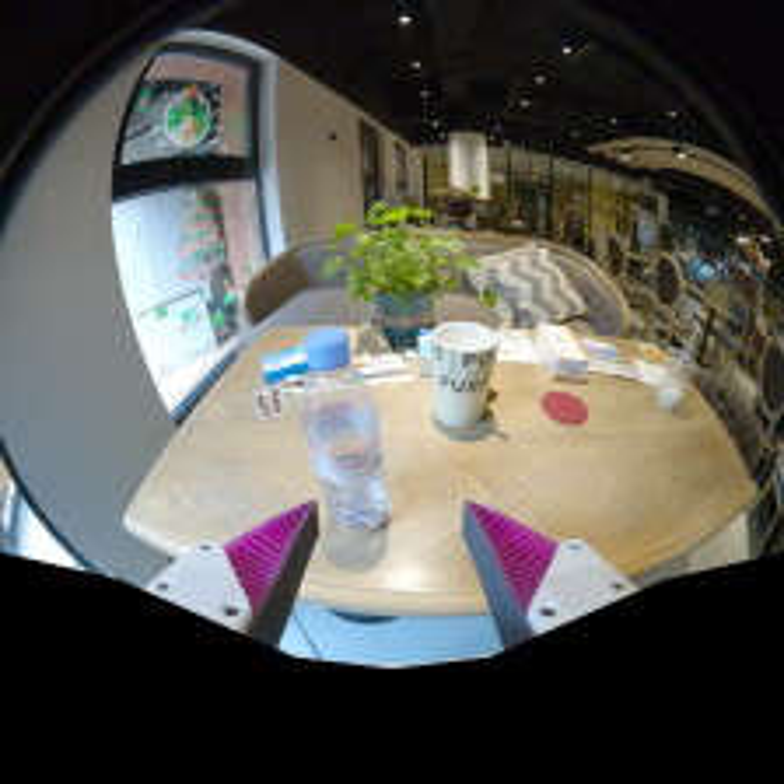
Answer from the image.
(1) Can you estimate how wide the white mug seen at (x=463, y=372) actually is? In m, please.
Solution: Approximately 0.08 metres
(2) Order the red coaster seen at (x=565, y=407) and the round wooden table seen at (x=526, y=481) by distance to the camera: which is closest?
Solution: The round wooden table
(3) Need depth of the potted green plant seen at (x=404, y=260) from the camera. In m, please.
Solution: Approximately 0.54 metres
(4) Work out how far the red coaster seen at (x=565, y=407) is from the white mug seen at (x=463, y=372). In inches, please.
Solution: Approximately 9 inches
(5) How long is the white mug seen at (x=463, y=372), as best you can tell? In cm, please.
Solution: Approximately 15 centimetres
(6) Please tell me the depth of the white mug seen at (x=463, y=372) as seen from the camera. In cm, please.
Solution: Approximately 38 centimetres
